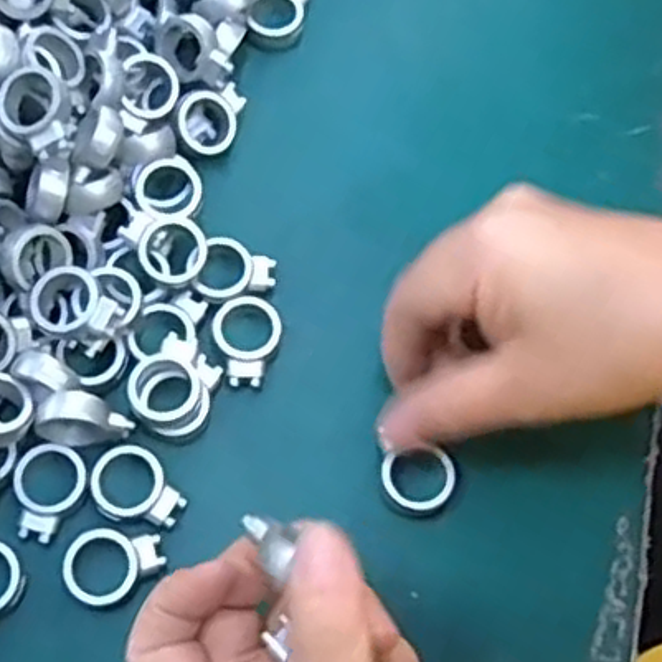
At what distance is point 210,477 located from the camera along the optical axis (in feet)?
1.114

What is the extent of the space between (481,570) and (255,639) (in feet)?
0.309

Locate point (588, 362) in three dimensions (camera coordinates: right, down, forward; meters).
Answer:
(0.077, 0.010, 0.295)

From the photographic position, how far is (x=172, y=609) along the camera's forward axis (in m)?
0.272

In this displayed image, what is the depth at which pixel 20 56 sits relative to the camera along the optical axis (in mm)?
347

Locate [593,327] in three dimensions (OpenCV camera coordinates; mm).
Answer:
(78, -1, 292)

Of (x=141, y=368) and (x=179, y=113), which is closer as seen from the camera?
(x=141, y=368)

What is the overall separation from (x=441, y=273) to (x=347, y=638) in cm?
12.3

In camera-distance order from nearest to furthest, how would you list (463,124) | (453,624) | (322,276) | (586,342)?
(586,342), (453,624), (322,276), (463,124)

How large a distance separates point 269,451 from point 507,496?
0.086m

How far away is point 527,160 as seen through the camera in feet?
1.367

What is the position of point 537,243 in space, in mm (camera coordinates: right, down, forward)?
(62, -26, 294)

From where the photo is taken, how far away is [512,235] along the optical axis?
29.7cm

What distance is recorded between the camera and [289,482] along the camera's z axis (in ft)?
1.130

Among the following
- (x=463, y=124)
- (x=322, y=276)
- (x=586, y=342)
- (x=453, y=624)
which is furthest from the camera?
(x=463, y=124)

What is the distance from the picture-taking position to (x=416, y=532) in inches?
13.45

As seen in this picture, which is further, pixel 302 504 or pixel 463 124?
pixel 463 124

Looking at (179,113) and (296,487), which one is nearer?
(296,487)

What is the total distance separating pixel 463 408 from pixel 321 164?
0.135 metres

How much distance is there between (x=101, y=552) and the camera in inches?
12.66

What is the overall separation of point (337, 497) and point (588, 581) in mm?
92

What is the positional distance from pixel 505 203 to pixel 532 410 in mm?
66

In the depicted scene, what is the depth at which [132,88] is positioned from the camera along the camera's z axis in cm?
38.7
